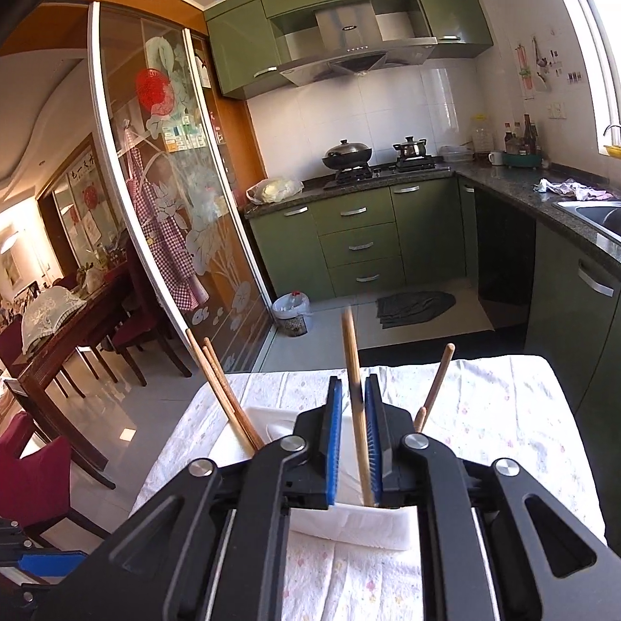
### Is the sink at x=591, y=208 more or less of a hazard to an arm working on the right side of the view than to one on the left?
more

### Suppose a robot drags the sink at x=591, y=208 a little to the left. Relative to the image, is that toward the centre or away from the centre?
toward the centre

